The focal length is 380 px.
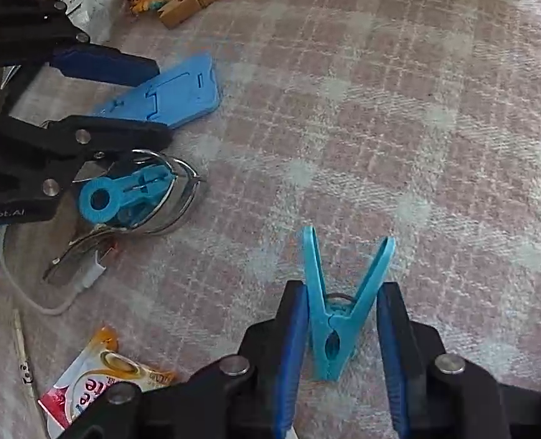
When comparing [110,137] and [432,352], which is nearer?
[432,352]

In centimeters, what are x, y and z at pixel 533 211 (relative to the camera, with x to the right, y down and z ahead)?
(9.6, -0.2, 11.7)

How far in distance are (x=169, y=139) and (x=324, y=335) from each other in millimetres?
113

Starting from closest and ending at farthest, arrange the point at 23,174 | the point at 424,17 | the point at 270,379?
1. the point at 270,379
2. the point at 23,174
3. the point at 424,17

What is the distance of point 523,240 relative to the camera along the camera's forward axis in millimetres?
117

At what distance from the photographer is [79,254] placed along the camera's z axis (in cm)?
17.7

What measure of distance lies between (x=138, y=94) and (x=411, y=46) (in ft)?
0.455

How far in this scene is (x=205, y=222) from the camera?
164 mm

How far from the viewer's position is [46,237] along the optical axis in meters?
0.203

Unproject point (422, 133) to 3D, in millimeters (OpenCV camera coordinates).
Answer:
(59, -34, 139)

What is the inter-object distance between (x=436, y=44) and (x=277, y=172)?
0.295ft

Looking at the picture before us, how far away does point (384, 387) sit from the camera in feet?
0.412

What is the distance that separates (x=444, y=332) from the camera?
122 mm

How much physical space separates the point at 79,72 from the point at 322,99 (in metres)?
0.121

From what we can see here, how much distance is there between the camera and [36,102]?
240 millimetres

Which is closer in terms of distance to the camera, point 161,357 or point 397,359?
point 397,359

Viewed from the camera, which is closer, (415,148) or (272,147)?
(415,148)

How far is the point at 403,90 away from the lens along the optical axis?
0.476ft

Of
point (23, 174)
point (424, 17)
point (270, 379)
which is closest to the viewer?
point (270, 379)

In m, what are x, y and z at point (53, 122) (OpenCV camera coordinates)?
(-0.094, -0.038, 0.140)

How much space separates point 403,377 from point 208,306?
9.9cm

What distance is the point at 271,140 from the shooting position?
0.530 feet

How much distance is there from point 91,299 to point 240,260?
8.9cm
